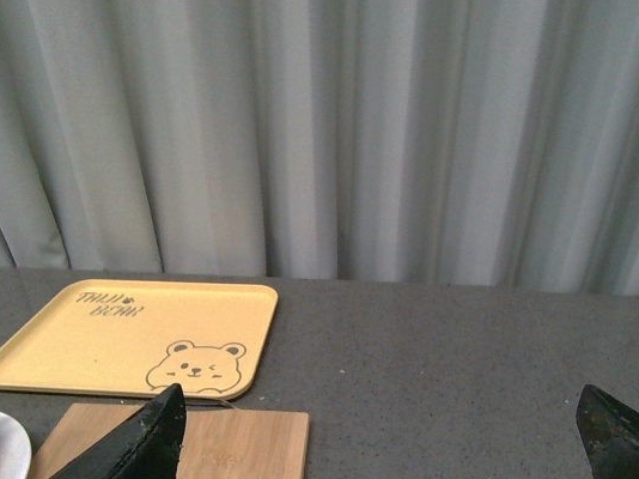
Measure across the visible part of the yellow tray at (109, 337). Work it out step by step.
Actual span ≈ 31.4 cm
Edges: (16, 334), (263, 342)
Span in pixels = √((263 − 16)² + (342 − 334)²) = 247 px
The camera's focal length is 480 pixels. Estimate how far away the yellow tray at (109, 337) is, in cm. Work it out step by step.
Depth = focal length × actual span / span in pixels = 480 × 31.4 / 247 = 61.0 cm
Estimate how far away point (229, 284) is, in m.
0.70
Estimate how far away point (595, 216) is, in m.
0.66
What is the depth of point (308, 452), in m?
0.45
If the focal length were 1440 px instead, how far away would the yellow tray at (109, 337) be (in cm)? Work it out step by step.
Depth = focal length × actual span / span in pixels = 1440 × 31.4 / 247 = 183.1 cm
